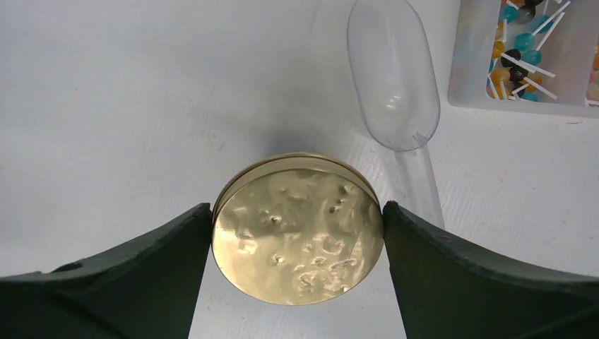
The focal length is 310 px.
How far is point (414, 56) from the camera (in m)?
0.267
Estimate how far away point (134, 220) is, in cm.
29.1
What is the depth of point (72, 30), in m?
0.268
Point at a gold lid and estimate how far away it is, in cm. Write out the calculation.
Pixel: (298, 234)
Edges: (214, 229), (382, 229)
Span in pixels = 382 - 214 = 168 px
Real span ≈ 7.3 cm
Distance = focal length · real span / span in pixels = 310 · 7.3 / 168 = 13.5 cm
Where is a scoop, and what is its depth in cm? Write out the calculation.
Pixel: (388, 45)
Edges: (363, 121), (439, 106)
Span in pixels = √((439 - 363)² + (121 - 106)²) = 77 px
Real span ≈ 6.9 cm
Distance = focal length · real span / span in pixels = 310 · 6.9 / 77 = 27.8 cm
